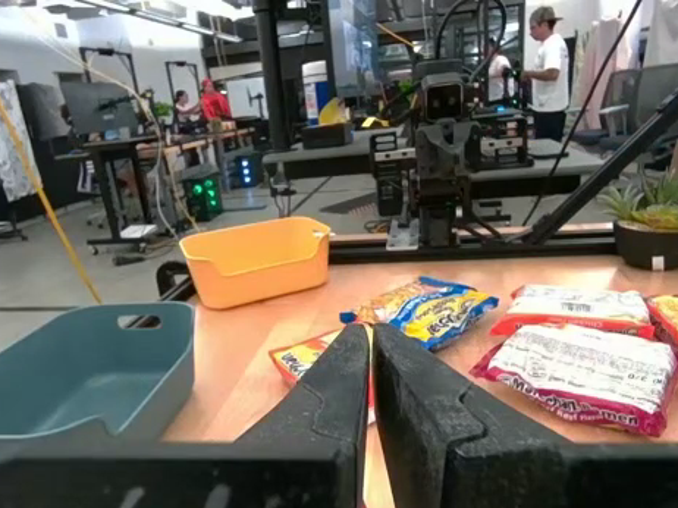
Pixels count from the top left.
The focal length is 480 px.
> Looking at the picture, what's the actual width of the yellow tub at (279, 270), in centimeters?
18.6 cm
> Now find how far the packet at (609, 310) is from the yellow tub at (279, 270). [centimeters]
38.7 cm
